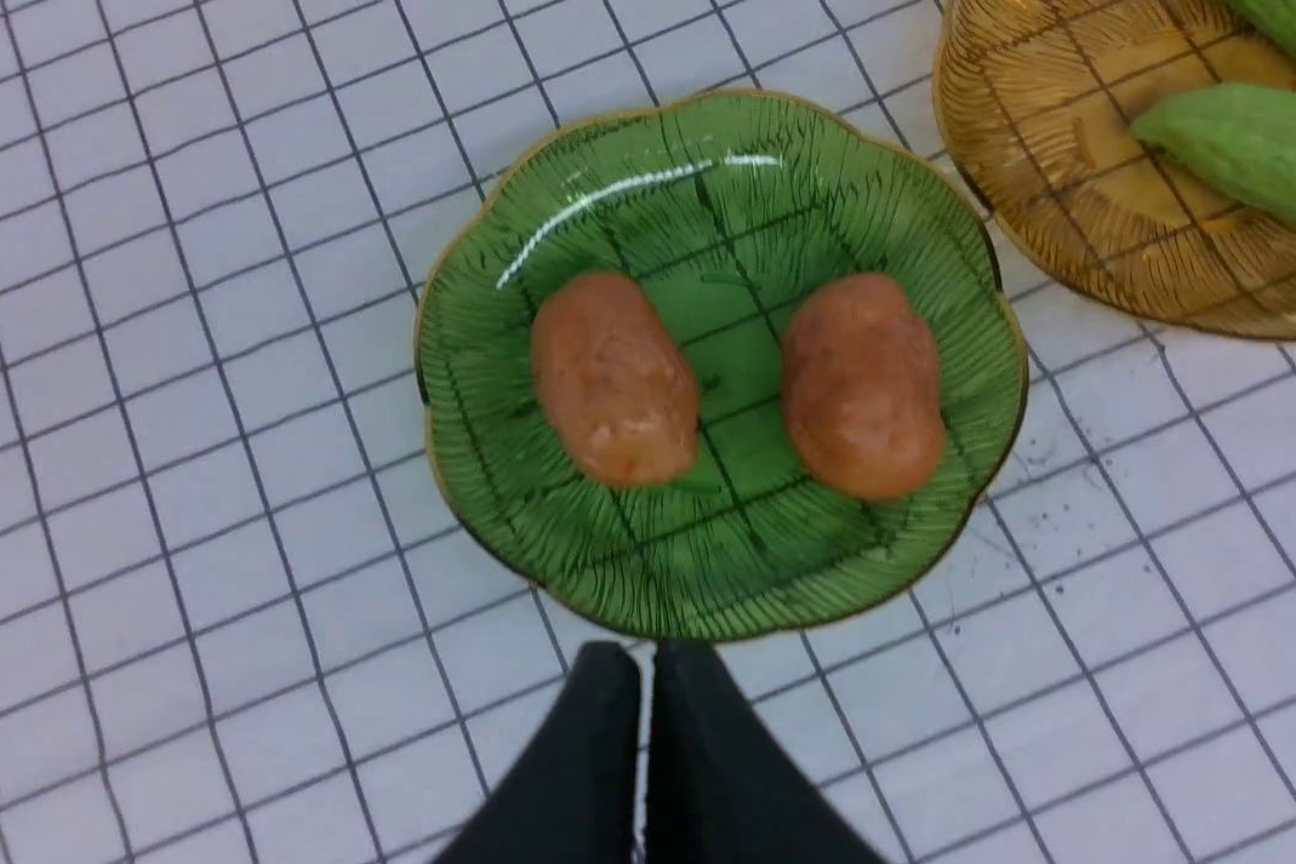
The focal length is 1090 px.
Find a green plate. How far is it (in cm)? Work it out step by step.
Position in the image: (470, 279)
Opposite edges: (427, 434), (1008, 304)
Size in pixels = sqrt((1008 - 427)**2 + (434 - 304)**2) = 595 px
True size ~ 24.3 cm
Distance from the camera = focal length * true size / size in pixels = 1090 * 24.3 / 595 = 44.5 cm
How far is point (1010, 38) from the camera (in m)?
0.486
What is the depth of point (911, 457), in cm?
40.6
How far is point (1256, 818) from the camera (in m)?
0.412
